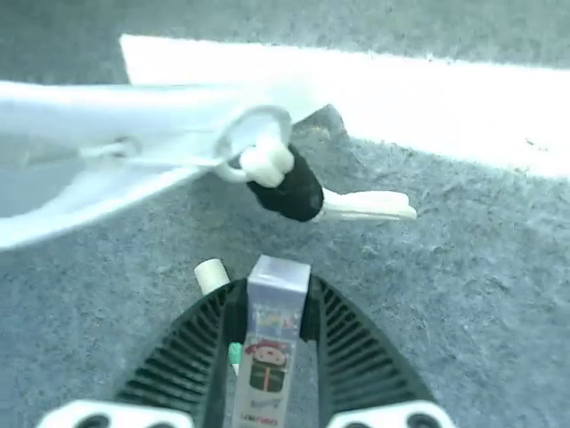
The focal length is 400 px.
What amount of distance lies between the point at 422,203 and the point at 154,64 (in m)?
0.252

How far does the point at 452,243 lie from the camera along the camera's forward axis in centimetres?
23.6

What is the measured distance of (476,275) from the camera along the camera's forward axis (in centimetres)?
22.9

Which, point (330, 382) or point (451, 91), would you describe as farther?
point (451, 91)

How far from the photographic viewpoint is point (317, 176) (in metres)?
0.273

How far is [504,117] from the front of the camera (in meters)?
0.239

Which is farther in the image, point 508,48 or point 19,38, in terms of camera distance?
point 19,38

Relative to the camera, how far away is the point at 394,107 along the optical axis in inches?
10.38

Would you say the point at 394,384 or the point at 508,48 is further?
the point at 508,48

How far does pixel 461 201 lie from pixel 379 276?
0.066m

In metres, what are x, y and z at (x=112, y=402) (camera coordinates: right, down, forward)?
(-0.034, 0.035, 0.075)

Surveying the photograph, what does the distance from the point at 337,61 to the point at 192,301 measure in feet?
0.659

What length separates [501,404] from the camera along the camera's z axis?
21.5cm

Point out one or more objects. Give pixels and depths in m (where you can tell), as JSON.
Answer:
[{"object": "small white boxed eraser", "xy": [265, 352], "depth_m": 0.124}, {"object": "white tag", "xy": [365, 208]}]

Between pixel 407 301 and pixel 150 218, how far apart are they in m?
0.204

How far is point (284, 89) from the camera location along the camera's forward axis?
295 millimetres

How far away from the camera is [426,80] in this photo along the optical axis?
25.9cm

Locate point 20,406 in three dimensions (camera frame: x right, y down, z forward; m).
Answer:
(-0.232, 0.161, 0.335)
